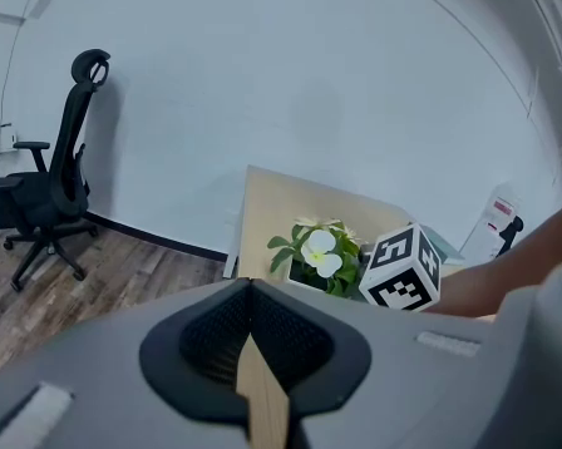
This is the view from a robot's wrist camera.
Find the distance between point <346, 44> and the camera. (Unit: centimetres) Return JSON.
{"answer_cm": 65.7}
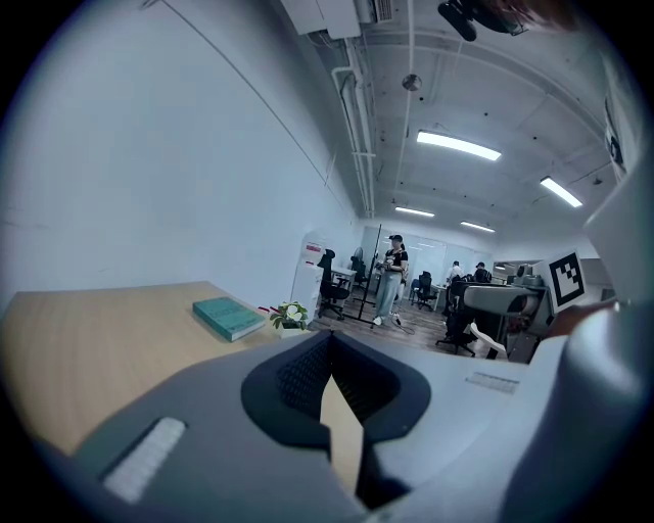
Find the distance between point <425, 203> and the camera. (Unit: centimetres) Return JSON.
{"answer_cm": 441.4}
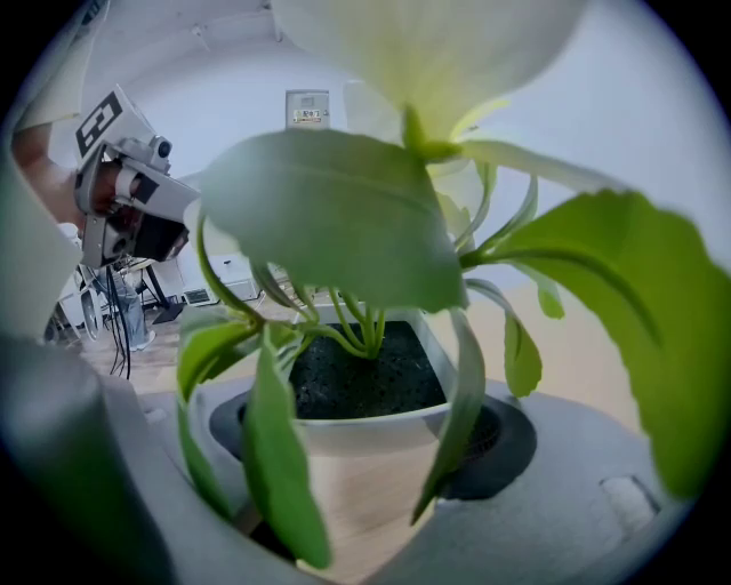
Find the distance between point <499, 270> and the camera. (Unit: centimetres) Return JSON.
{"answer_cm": 67.8}
